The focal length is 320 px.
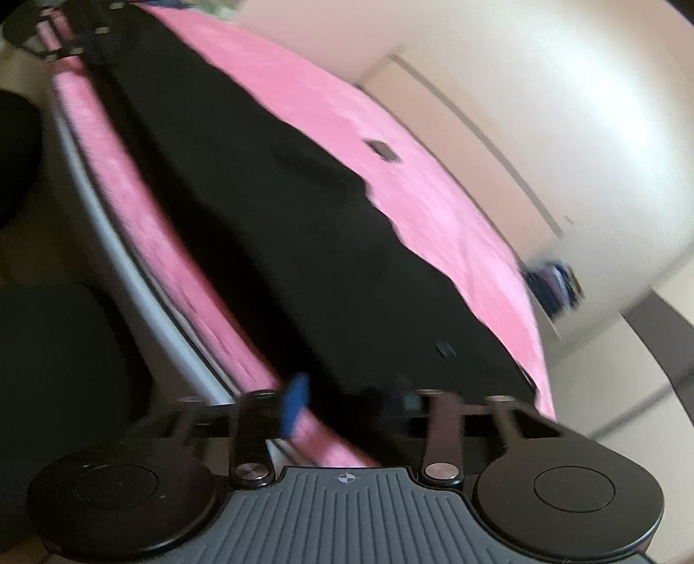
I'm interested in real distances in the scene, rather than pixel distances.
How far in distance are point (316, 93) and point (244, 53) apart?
0.21 m

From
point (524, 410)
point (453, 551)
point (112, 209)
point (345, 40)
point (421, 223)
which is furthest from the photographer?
point (345, 40)

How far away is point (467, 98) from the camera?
4.132 feet

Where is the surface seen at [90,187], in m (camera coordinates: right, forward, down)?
(-0.180, 0.171, -0.079)

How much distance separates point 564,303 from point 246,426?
66.85 inches

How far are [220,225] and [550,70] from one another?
1.72m

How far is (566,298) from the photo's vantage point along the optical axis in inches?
52.16

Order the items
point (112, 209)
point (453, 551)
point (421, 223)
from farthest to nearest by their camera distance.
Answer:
point (421, 223) > point (112, 209) > point (453, 551)

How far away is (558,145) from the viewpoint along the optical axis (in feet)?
3.83

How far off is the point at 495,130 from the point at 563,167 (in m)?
0.38

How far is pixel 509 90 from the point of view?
1162 mm

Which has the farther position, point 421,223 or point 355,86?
point 355,86

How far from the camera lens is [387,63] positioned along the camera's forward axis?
51.87 inches

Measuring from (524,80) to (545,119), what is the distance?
0.718ft

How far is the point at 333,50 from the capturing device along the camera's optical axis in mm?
1126

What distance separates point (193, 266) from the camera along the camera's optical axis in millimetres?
189

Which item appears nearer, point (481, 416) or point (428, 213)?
point (481, 416)

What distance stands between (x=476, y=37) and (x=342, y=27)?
0.69 m

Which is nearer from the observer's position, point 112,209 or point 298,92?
point 112,209

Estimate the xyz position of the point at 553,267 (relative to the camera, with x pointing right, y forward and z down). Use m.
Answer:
(1.061, 1.359, -0.146)

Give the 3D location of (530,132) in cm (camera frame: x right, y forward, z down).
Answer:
(90.8, 120.3, -78.4)

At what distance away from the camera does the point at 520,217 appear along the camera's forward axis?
4.461 ft

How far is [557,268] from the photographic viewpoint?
1.35 metres
